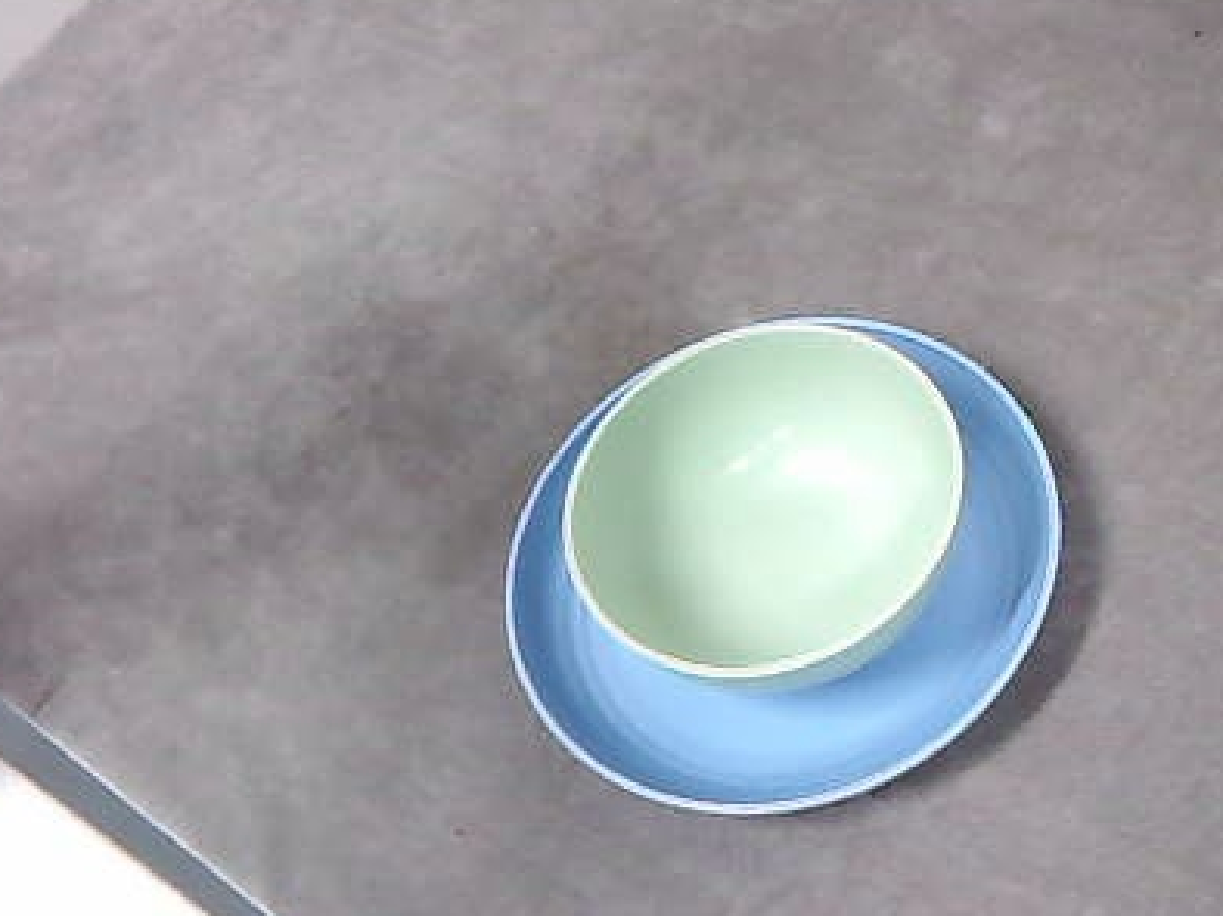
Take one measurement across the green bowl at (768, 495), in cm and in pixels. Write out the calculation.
True span ≈ 12.9 cm
Edges: (680, 670), (848, 334)
Apparent span = √((848 − 680)² + (670 − 334)²) = 376 px
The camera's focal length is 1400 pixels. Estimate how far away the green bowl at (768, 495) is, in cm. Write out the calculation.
Depth = focal length × true span ÷ apparent span = 1400 × 12.9 ÷ 376 = 48.0 cm
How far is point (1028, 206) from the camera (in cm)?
56.0
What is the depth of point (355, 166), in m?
0.656
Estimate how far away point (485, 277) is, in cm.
60.8
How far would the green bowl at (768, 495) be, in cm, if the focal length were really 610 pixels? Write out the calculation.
Depth = focal length × true span ÷ apparent span = 610 × 12.9 ÷ 376 = 20.9 cm
